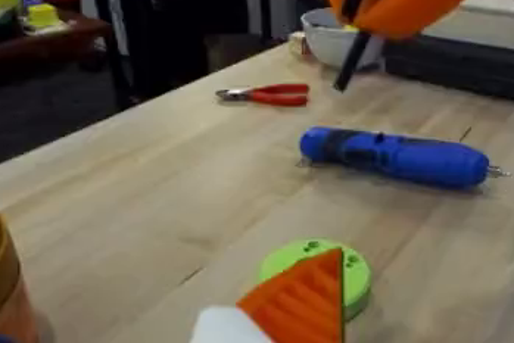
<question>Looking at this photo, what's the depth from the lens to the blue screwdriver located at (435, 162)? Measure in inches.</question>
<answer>21.7 in.</answer>
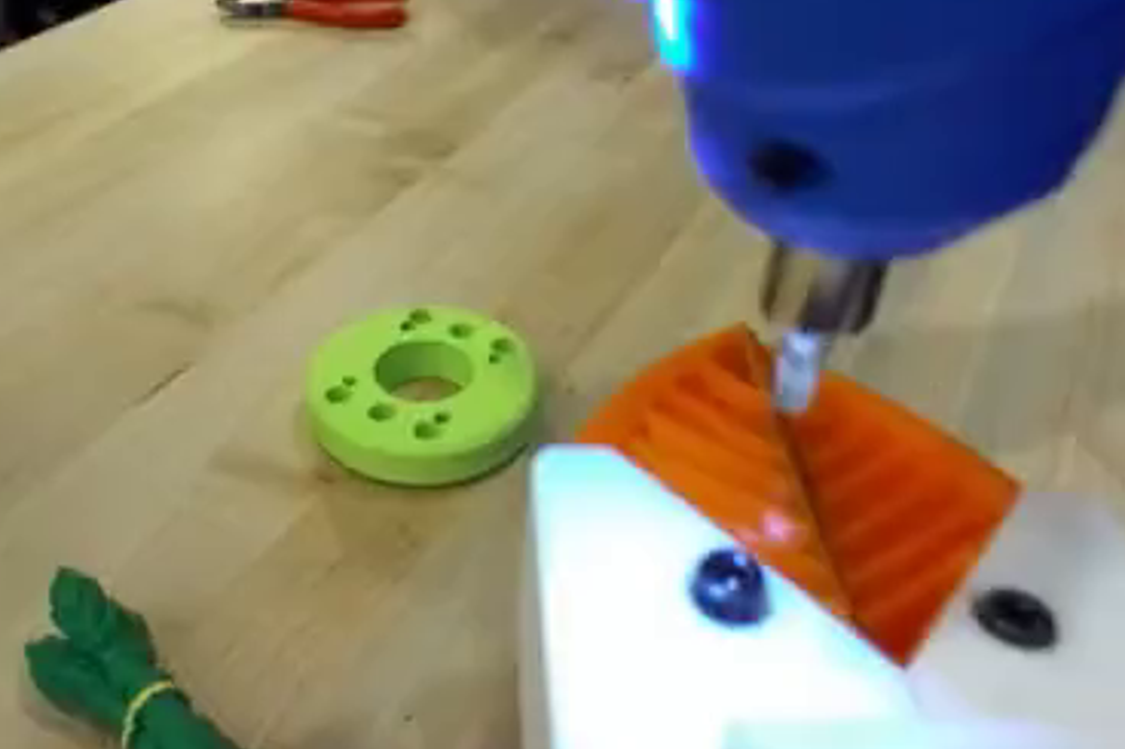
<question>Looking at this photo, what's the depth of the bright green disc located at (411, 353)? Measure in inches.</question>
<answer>17.3 in.</answer>
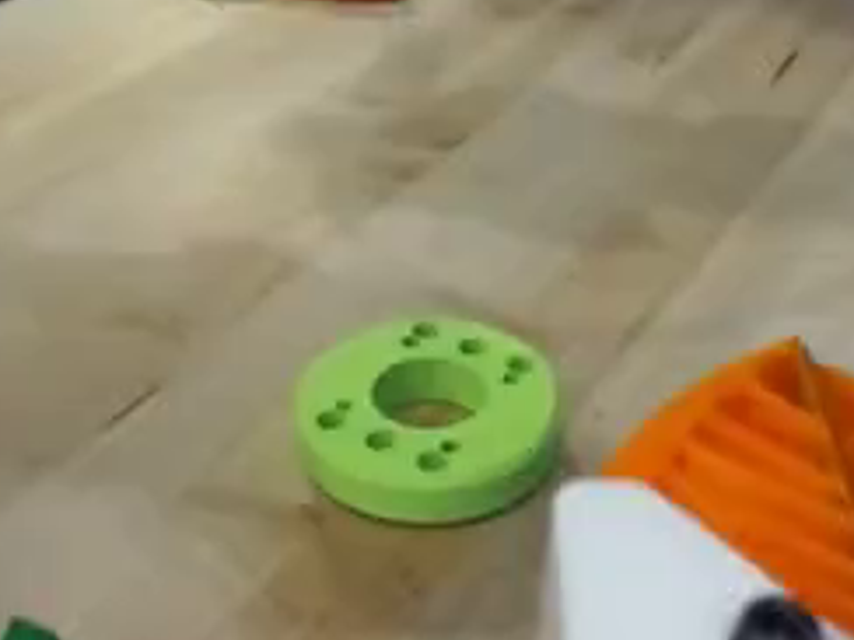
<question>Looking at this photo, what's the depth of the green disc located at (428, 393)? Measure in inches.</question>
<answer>17.4 in.</answer>
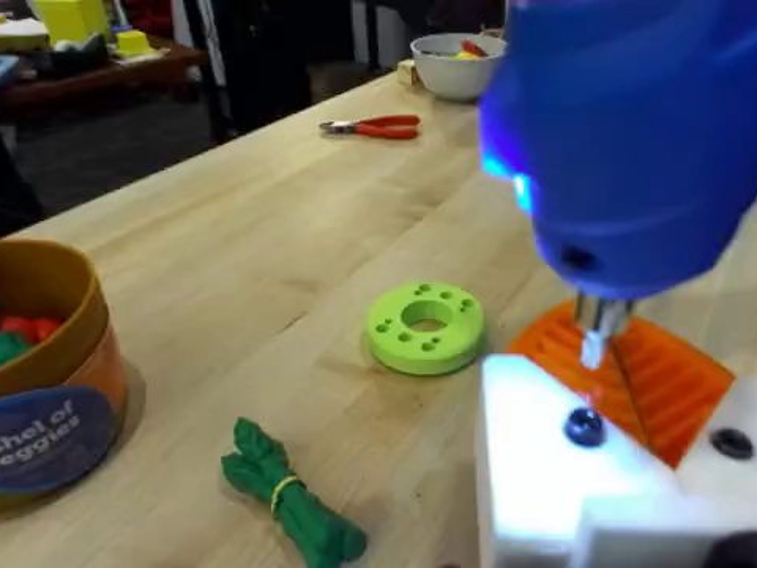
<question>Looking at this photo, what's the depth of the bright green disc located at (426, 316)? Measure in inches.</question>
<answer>17.4 in.</answer>
